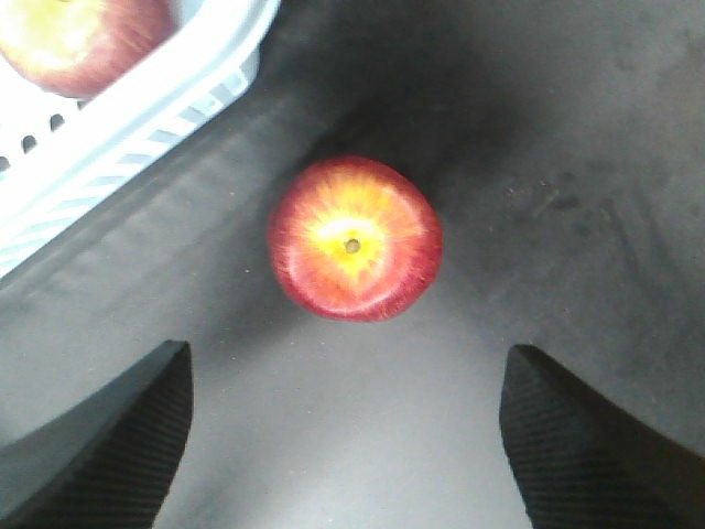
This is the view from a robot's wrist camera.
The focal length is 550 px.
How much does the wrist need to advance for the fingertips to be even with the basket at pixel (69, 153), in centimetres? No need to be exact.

5cm

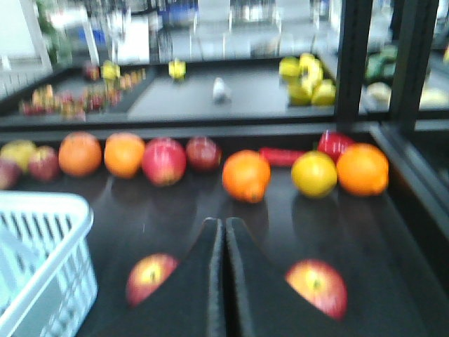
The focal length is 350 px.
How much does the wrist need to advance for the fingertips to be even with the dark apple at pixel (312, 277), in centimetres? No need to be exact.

23cm

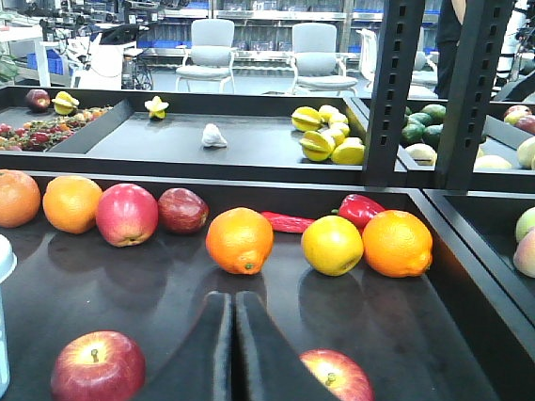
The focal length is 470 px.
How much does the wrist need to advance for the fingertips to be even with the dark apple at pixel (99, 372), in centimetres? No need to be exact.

21cm

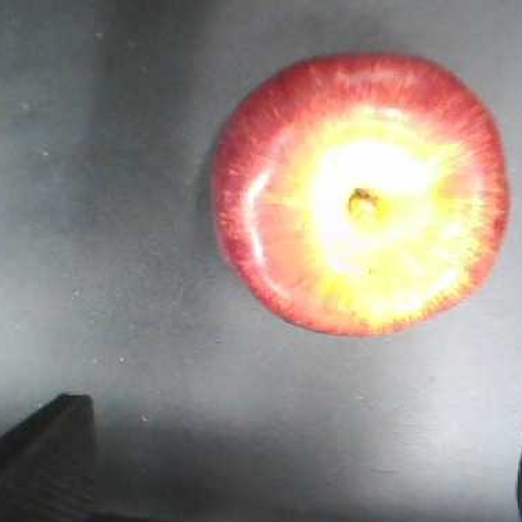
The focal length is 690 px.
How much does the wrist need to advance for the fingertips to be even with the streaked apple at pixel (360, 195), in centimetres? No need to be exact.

5cm

